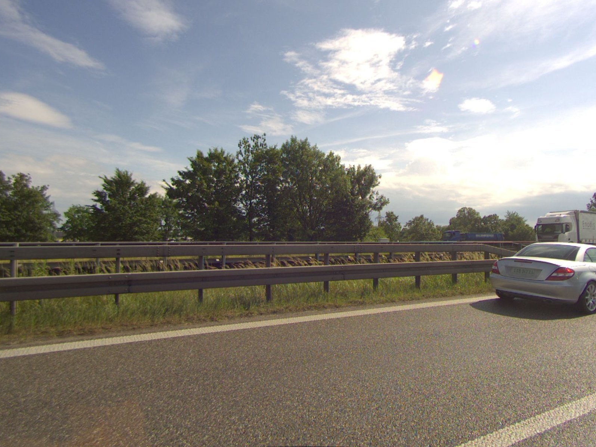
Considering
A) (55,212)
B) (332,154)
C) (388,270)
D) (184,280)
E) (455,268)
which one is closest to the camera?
(184,280)

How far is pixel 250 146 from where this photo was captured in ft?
113

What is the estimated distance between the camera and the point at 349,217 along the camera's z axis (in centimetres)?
3657

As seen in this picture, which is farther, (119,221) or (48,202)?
(48,202)

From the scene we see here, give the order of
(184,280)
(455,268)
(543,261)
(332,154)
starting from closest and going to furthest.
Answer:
(184,280), (543,261), (455,268), (332,154)

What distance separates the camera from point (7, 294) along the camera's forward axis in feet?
16.7

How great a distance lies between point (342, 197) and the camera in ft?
114

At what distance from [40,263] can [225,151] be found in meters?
26.1

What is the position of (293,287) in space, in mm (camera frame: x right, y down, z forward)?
(-103, 1335, 7965)

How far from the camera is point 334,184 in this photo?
107 ft

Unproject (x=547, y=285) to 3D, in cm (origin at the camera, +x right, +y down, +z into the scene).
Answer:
(449, 107, 650)

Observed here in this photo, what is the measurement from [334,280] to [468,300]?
115 inches

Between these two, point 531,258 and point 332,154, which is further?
point 332,154

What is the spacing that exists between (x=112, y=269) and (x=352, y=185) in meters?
31.9

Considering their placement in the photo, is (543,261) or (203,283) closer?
(203,283)

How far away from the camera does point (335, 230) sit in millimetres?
36667

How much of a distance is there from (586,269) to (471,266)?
9.40 ft

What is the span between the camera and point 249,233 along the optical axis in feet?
105

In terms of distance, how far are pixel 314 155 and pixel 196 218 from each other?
38.7 feet

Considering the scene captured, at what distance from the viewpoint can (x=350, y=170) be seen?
38.9 meters

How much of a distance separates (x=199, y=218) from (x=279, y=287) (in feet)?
84.7

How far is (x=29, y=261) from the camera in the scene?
638 centimetres

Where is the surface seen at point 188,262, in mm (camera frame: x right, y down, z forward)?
(-2211, 752, 7483)
